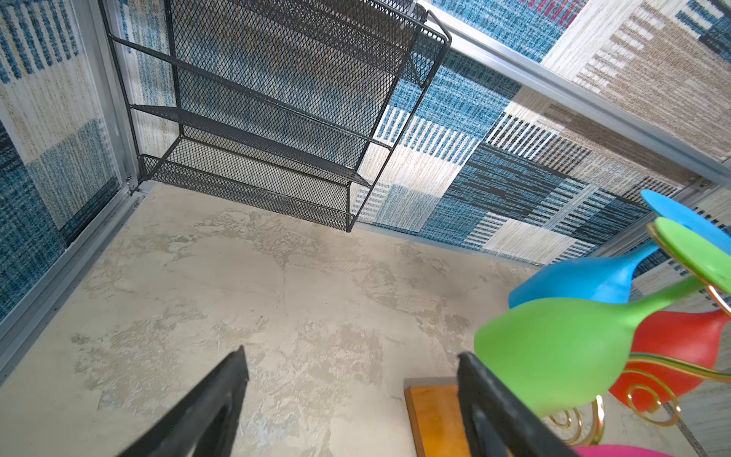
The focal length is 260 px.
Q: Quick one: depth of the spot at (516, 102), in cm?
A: The z-distance from the camera to the spot at (516, 102) is 47.1 centimetres.
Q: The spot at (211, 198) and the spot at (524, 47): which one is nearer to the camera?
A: Of the spot at (211, 198) and the spot at (524, 47), the shallower in depth is the spot at (524, 47).
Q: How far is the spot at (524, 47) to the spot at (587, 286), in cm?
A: A string stretched from the spot at (524, 47) to the spot at (587, 286) would measure 35.7 centimetres.
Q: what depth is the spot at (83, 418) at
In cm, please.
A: The z-distance from the camera to the spot at (83, 418) is 25.8 centimetres.
